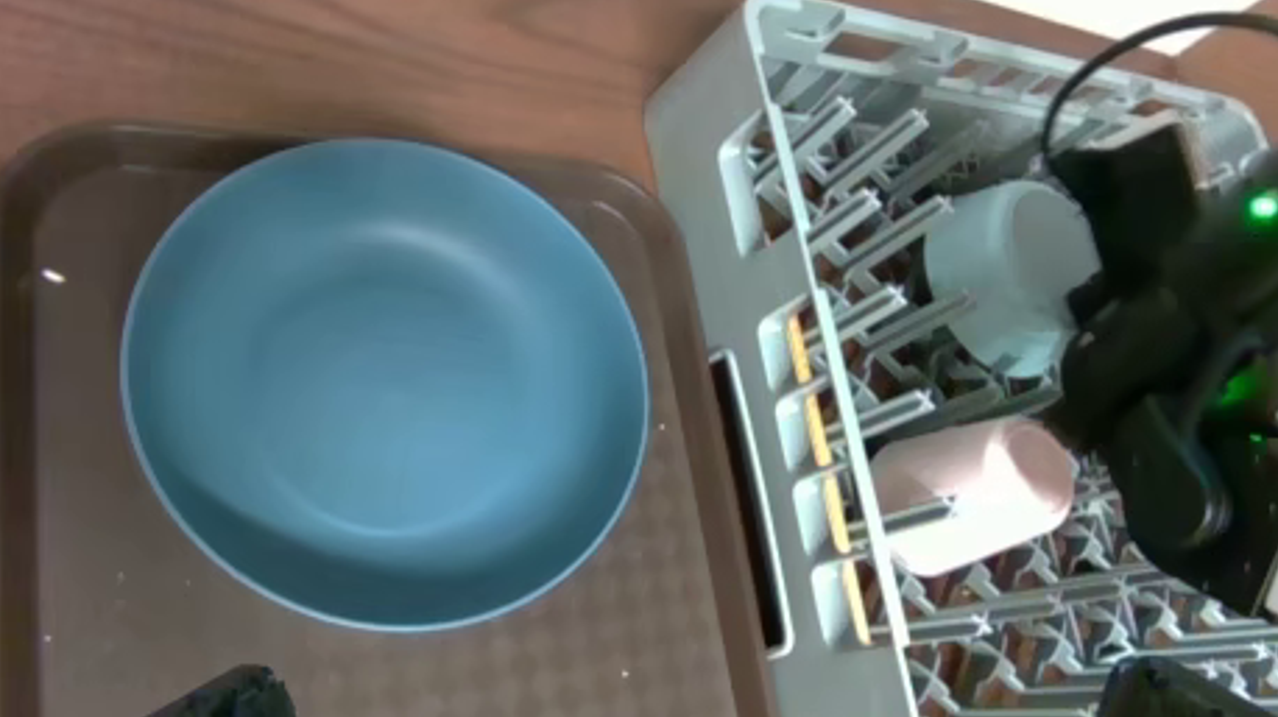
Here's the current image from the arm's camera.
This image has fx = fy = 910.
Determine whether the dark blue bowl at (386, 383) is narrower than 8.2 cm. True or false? False
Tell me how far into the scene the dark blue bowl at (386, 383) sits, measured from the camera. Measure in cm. 39.6
